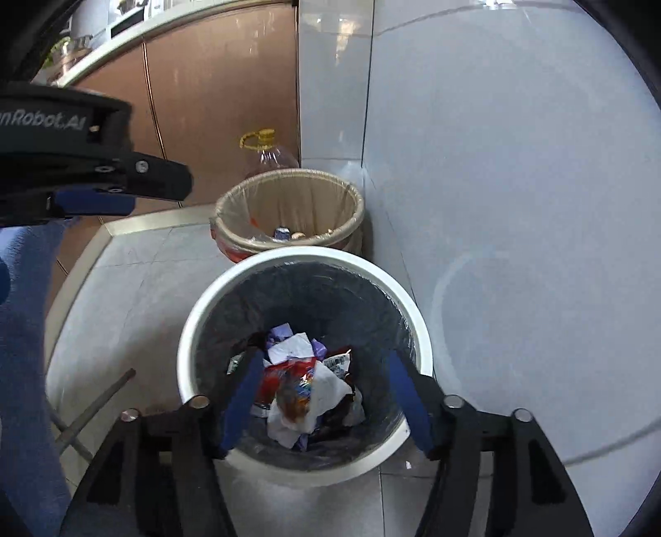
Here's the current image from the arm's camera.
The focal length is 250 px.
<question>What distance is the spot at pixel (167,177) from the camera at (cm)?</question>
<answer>9.0</answer>
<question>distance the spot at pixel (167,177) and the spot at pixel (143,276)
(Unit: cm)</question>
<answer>79.8</answer>
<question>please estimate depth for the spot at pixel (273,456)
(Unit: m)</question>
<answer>0.183</answer>
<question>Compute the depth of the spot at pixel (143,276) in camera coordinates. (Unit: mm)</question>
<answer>682</answer>
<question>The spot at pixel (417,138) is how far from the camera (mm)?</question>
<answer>230</answer>
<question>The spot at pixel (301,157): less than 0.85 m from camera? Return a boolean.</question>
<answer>True</answer>
